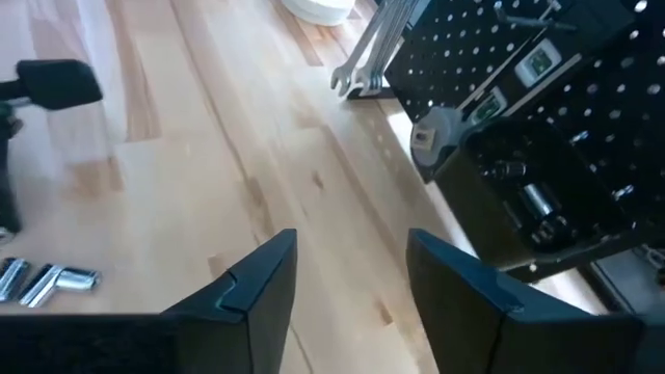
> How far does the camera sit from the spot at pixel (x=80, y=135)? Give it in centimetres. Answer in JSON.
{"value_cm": 29.1}
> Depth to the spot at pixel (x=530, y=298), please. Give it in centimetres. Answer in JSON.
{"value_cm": 6.3}
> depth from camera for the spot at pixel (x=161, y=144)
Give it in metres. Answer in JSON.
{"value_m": 0.314}
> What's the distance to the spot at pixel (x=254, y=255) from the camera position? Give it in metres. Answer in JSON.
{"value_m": 0.083}
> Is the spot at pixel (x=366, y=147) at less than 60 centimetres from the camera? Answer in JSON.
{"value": true}
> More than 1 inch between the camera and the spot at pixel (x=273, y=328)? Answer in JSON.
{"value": true}
